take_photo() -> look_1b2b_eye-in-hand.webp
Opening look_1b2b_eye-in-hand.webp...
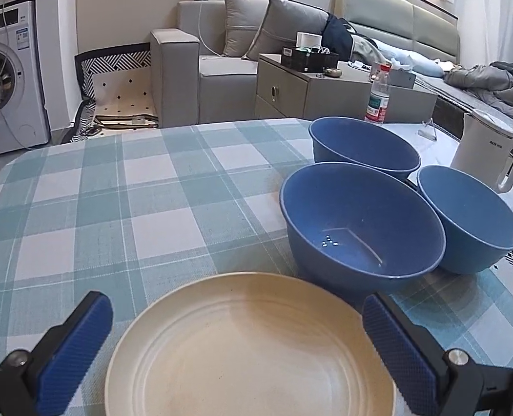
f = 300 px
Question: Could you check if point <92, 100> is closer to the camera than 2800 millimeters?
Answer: Yes.

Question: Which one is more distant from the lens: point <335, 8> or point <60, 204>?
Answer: Point <335, 8> is deeper.

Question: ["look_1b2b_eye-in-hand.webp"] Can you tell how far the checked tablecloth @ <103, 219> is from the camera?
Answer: It's about 341 millimeters away.

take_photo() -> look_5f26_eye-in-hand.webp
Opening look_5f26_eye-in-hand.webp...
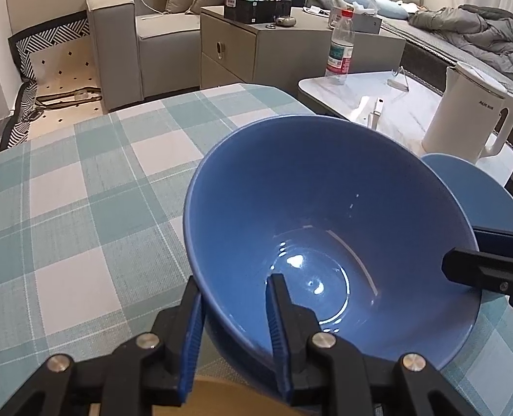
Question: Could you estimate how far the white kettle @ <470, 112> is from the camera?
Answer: Around 476 millimeters.

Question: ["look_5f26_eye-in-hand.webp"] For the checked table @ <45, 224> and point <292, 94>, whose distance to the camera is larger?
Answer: It's point <292, 94>.

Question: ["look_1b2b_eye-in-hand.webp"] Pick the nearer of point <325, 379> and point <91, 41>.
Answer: Point <325, 379> is nearer.

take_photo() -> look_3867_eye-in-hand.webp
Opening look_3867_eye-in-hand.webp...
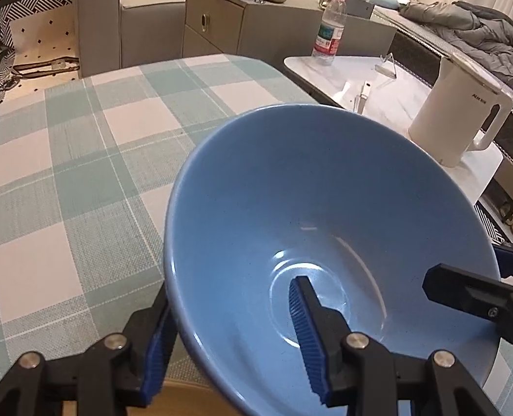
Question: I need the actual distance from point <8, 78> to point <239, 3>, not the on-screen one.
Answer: My estimate is 1326 millimeters.

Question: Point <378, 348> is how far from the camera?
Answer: Its depth is about 74 millimeters.

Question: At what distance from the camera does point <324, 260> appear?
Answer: Around 181 millimeters.

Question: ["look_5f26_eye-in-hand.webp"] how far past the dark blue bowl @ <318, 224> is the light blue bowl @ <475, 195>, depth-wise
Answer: It's 63 millimeters farther away.

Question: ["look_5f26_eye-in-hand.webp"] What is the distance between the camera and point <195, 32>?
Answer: 1154 millimeters, roughly.

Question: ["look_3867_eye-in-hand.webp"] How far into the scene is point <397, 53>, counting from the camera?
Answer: Depth: 1340 millimeters.

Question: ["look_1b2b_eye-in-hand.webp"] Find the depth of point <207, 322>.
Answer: Roughly 239 millimeters.

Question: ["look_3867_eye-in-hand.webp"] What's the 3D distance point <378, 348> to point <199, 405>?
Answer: It's about 112 millimeters.

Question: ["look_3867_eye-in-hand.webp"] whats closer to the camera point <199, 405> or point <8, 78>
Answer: That would be point <199, 405>.

